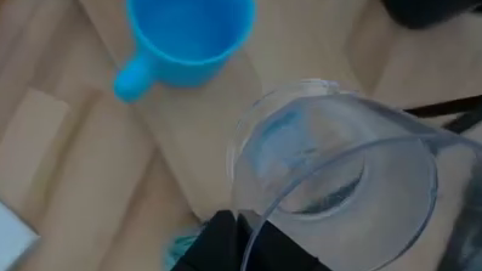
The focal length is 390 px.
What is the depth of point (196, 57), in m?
0.344
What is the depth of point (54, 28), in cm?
37.8
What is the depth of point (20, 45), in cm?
37.3
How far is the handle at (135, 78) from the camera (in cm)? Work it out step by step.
Real span ≈ 2.3 cm
Endpoints: (124, 67), (147, 90)
Span in the image = sqrt((147 - 124)^2 + (90 - 67)^2) = 33 px
Depth = focal length * real span / span in the image = 390 * 2.3 / 33 = 27.2 cm
